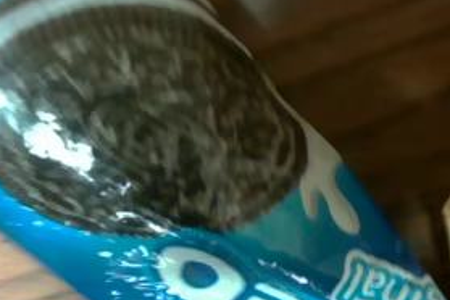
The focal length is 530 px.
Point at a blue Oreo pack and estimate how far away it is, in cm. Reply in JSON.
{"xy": [2, 33], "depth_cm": 6.8}
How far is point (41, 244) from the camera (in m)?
0.082
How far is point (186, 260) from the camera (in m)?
0.079
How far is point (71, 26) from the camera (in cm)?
7.0
